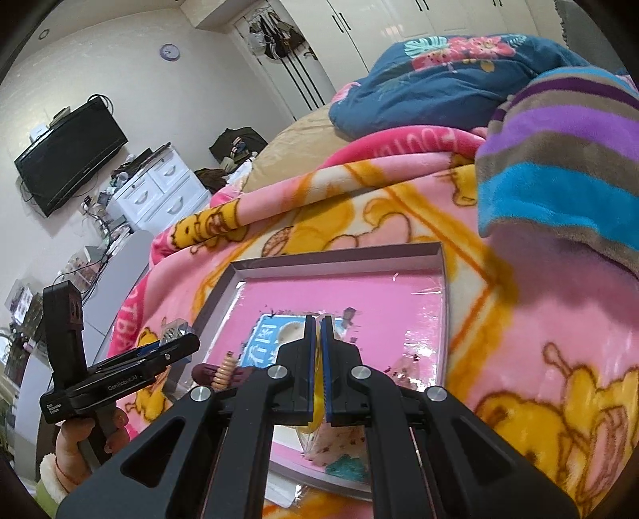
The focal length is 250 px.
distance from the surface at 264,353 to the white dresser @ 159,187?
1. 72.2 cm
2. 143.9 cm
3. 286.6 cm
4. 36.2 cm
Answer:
2
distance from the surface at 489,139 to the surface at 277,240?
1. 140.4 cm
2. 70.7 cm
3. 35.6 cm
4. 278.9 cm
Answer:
3
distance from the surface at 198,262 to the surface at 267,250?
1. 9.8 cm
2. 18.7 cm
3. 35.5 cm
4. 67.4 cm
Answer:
2
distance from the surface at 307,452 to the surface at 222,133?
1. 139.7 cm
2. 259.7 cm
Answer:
2
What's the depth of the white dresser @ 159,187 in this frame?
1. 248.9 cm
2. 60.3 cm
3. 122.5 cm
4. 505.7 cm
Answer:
3
